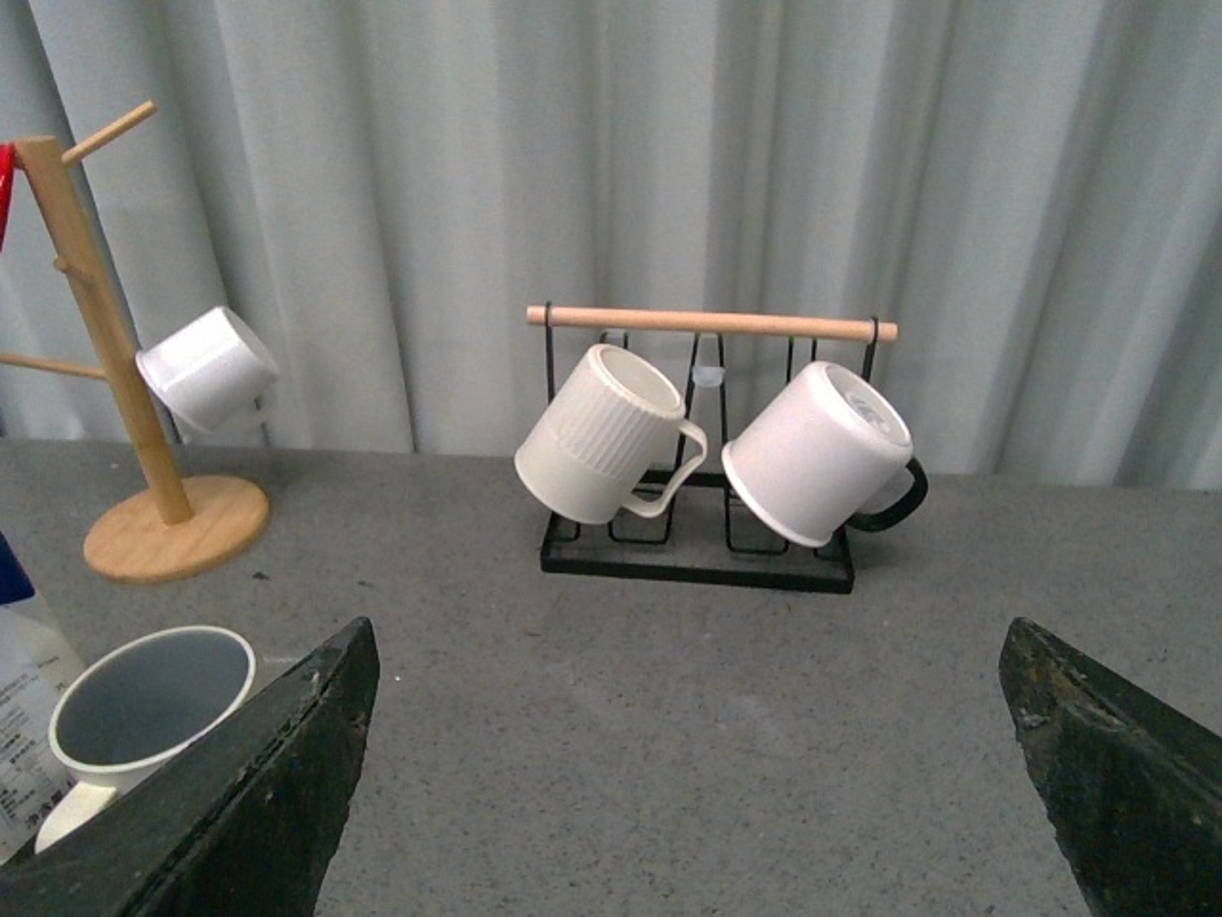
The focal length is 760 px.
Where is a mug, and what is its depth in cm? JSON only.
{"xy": [583, 459], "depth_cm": 48.7}
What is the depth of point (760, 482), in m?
0.479
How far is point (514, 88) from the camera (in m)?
0.538
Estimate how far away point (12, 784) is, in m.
0.352
